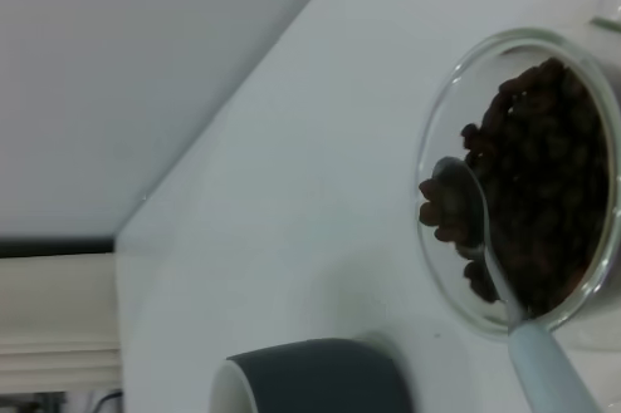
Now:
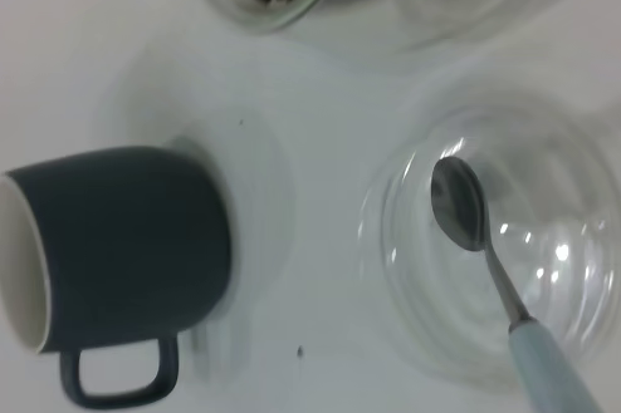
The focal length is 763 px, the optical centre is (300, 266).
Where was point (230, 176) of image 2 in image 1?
[421, 377]
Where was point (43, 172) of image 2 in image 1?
[264, 362]
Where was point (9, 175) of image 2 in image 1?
[234, 359]
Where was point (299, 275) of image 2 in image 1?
out of view
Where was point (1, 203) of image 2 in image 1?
[224, 380]
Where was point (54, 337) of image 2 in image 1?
out of view
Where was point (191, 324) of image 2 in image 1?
out of view
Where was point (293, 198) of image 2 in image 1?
out of view
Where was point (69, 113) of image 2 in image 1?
[274, 282]
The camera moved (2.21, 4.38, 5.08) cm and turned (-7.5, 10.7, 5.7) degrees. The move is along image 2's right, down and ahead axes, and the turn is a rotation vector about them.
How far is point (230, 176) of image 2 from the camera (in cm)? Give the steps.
Same point in image 1: (421, 377)
Lens distortion: small
With the camera's turn undone = (421, 377) rotated by (7.5, -10.7, -5.7) degrees = (282, 270)
Parallax in y = 270 - 176 = 94 px
Pixels from centre = 270 - 266 = 4 px
Depth = (focal length * move down - pixels from centre * move ahead) / parallax = (763 * 4.38 - 4 * 5.08) / 94 = (3341.94 - 20.32) / 94 = 3321.62 / 94 = 35.3 cm
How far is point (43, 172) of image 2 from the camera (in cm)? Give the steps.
Same point in image 1: (264, 362)
Lens distortion: small
With the camera's turn undone = (264, 362) rotated by (7.5, -10.7, -5.7) degrees = (124, 273)
Parallax in y = 273 - 172 = 101 px
Pixels from centre = 273 - 266 = 7 px
Depth = (focal length * move down - pixels from centre * move ahead) / parallax = (763 * 4.38 - 7 * 5.08) / 101 = (3341.94 - 35.56) / 101 = 3306.38 / 101 = 32.7 cm
